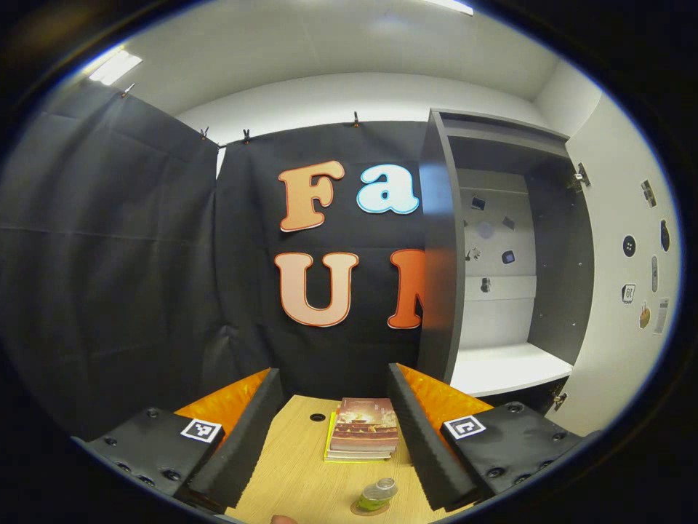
open cabinet (x, y): (506, 254)
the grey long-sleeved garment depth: not found
